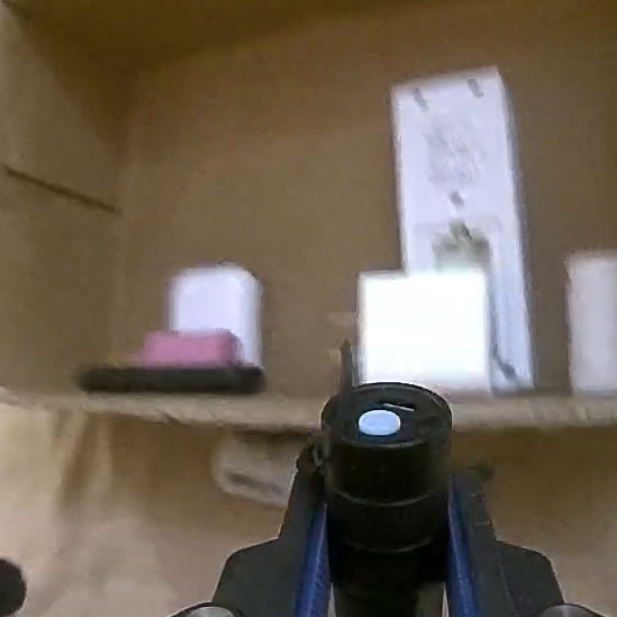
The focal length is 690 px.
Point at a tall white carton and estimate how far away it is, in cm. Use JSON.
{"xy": [460, 181], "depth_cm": 25.3}
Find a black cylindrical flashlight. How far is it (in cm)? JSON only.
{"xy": [388, 597], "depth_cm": 10.8}
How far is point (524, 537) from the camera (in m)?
0.23
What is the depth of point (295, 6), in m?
0.29
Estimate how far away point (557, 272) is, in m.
0.25
